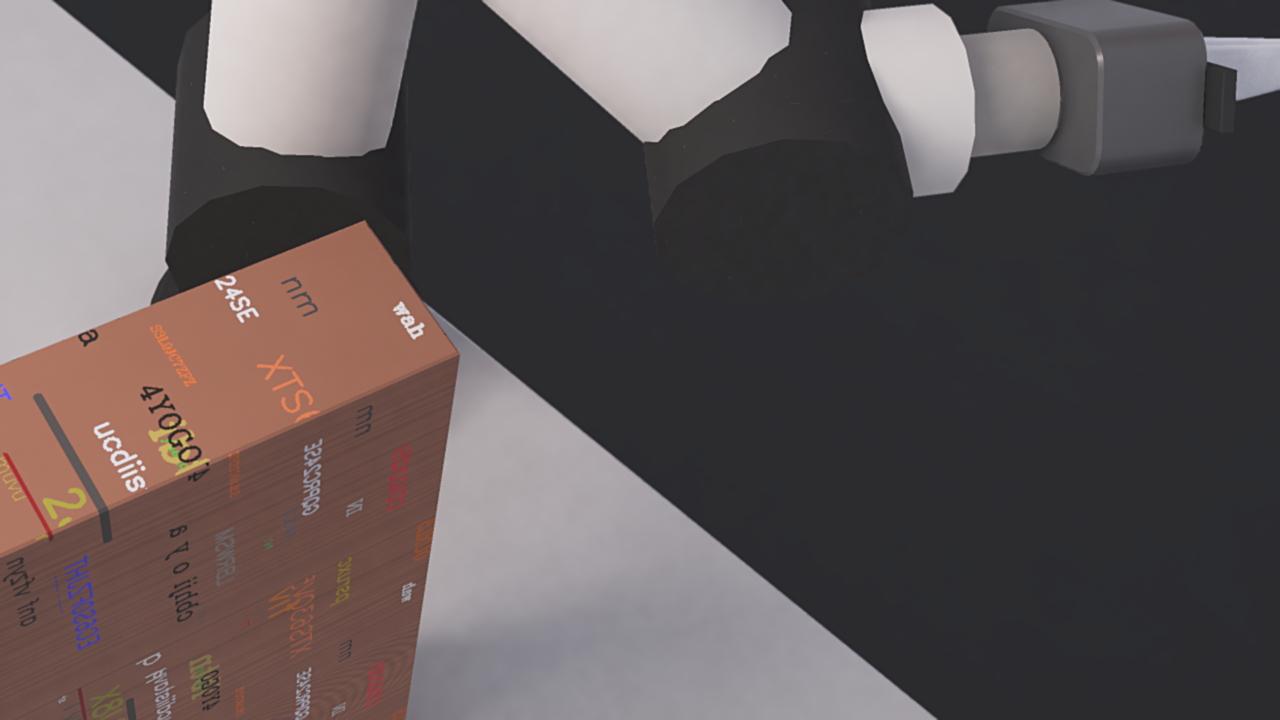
Operator: Estimate depth: the surface at <1249, 545>. Report lengths in mm. Just the number.
Robot: 2035
Operator: i need the depth for the surface at <416, 606>
Report lengths in mm. Just the number.
Robot: 655
Operator: The surface at <617, 299> farther than the surface at <11, 501> by, in mm? Just the number.
Robot: 1605
Operator: Compute the depth of the surface at <206, 10> in camera coordinates. Report lengths in mm. Just the number.
Robot: 2235
Operator: So how far away from us is the surface at <1184, 67> in this picture, in mm? Just the number.
Robot: 693
